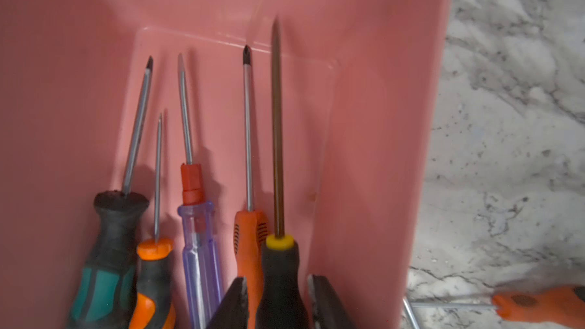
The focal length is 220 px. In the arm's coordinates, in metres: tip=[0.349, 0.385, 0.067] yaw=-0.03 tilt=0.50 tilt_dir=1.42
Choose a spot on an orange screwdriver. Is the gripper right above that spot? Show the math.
Orange screwdriver: at (250, 220)
Spot straight below the gripper: (269, 252)
Offset right in the picture ≈ -0.012 m
Offset up in the picture ≈ 0.024 m
Picture right, in the arm's axes = (cos(yaw), sin(yaw)) = (cos(-0.03), sin(-0.03)) = (1.000, -0.030)
Picture up, in the arm's axes = (-sin(yaw), cos(yaw)) = (0.030, 1.000)
Move = offset right × picture right + offset up × picture up = -0.012 × (1.000, -0.030) + 0.024 × (0.030, 1.000) = (-0.011, 0.024) m
Target = tip + move = (0.349, 0.385) + (-0.011, 0.024) = (0.338, 0.409) m
Length of the move = √((-0.011)² + 0.024²) = 0.026 m
Lined up (within 0.02 m)? 0.026 ≥ 0.02, so no
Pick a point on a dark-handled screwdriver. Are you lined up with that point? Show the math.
Dark-handled screwdriver: at (102, 307)
Spot straight below the gripper: (269, 252)
Offset right in the picture ≈ -0.088 m
Offset up in the picture ≈ -0.019 m
Picture right, in the arm's axes = (cos(yaw), sin(yaw)) = (cos(-0.03), sin(-0.03)) = (1.000, -0.030)
Picture up, in the arm's axes = (-sin(yaw), cos(yaw)) = (0.030, 1.000)
Move = offset right × picture right + offset up × picture up = -0.088 × (1.000, -0.030) + (-0.019) × (0.030, 1.000) = (-0.089, -0.016) m
Target = tip + move = (0.349, 0.385) + (-0.089, -0.016) = (0.260, 0.369) m
Length of the move = √((-0.089)² + (-0.016)²) = 0.090 m
Lined up (within 0.02 m)? 0.090 ≥ 0.02, so no
